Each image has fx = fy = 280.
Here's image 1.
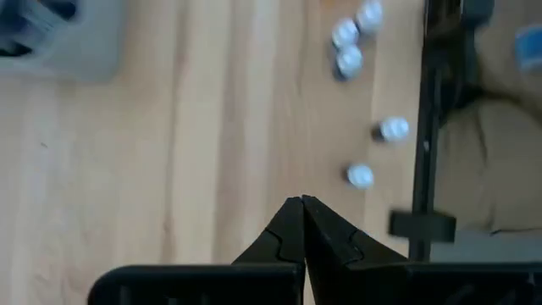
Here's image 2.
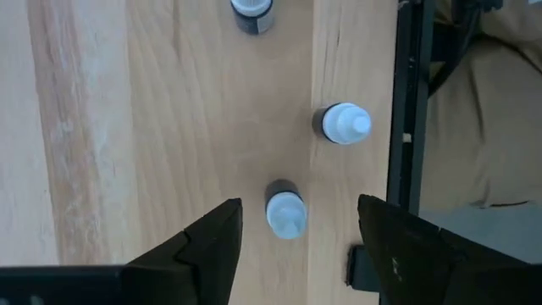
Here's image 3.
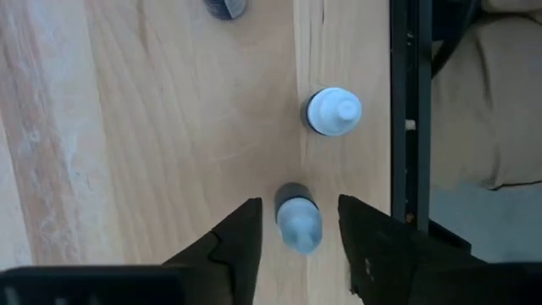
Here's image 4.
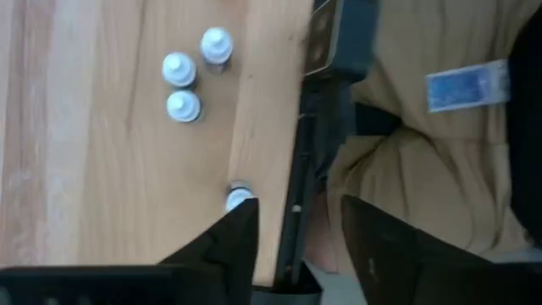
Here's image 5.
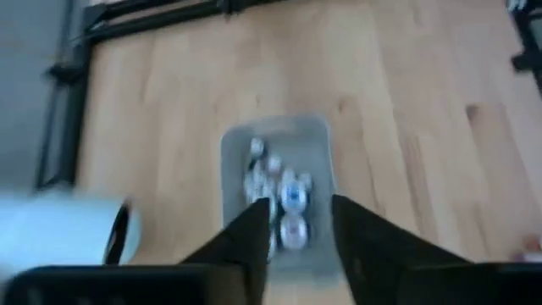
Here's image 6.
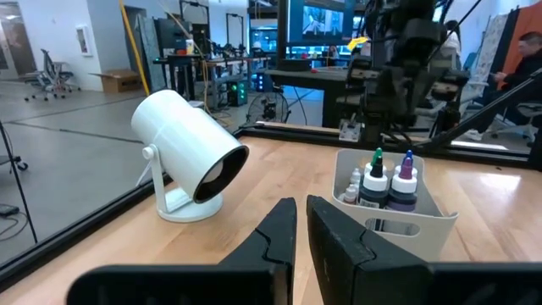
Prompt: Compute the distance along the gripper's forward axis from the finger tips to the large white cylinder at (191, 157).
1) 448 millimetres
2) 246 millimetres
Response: 2) 246 millimetres

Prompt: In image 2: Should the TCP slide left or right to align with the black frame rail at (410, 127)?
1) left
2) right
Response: 2) right

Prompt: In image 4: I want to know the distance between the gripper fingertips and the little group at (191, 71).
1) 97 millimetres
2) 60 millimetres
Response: 1) 97 millimetres

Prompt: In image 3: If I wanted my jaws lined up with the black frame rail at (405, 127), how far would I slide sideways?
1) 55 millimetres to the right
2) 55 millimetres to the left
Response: 1) 55 millimetres to the right

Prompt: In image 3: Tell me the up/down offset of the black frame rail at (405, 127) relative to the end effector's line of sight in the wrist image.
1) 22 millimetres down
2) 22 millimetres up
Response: 2) 22 millimetres up

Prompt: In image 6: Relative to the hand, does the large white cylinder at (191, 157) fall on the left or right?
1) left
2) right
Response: 1) left

